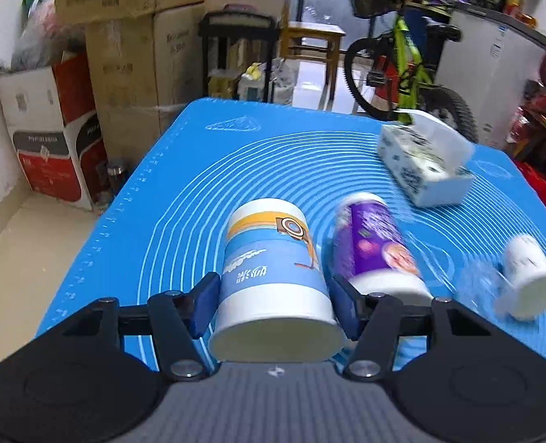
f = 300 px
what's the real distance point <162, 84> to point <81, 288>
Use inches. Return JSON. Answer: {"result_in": 23.5}
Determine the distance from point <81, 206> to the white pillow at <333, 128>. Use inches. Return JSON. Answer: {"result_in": null}
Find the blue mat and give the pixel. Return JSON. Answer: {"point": [195, 186]}
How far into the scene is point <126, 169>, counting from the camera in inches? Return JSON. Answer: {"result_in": 33.4}
